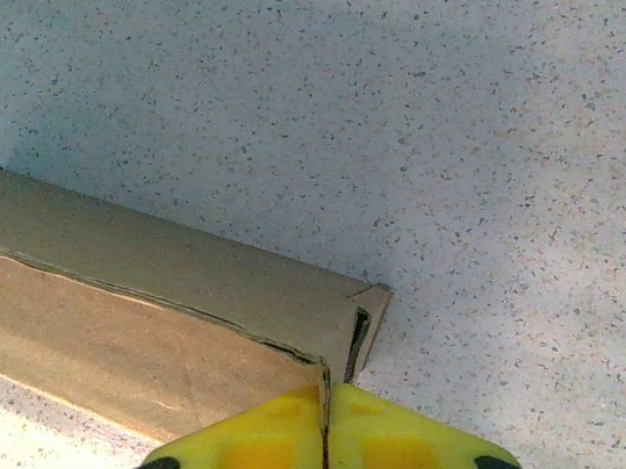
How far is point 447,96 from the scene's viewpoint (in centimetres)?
27.8

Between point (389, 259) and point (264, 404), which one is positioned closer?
point (264, 404)

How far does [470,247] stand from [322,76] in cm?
14.2

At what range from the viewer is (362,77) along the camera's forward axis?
288 mm

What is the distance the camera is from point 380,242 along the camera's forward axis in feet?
0.897

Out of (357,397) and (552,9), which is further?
(552,9)

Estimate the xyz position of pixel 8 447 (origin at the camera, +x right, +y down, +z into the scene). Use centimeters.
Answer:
(-20.1, 14.1, 29.8)

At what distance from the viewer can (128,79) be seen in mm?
317

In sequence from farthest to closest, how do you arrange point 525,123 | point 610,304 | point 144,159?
point 144,159, point 525,123, point 610,304

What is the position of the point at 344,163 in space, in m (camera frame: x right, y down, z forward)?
(0.020, -0.044, 0.283)

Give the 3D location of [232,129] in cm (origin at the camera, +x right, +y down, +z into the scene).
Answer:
(-5.2, -6.9, 29.9)

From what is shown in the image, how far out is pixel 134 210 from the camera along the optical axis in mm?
300

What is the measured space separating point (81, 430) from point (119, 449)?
1.14 inches

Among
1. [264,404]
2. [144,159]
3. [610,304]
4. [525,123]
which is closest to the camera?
[264,404]

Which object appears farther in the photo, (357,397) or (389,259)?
(389,259)

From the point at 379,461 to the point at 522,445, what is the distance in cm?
22.0

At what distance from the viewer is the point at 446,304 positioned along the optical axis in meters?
0.263

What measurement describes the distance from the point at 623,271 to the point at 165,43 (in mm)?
321

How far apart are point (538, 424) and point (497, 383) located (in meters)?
0.030

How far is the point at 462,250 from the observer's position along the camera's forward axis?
26.5cm

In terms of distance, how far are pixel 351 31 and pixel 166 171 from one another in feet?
0.495

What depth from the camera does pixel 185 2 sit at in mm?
317

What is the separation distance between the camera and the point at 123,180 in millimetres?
307
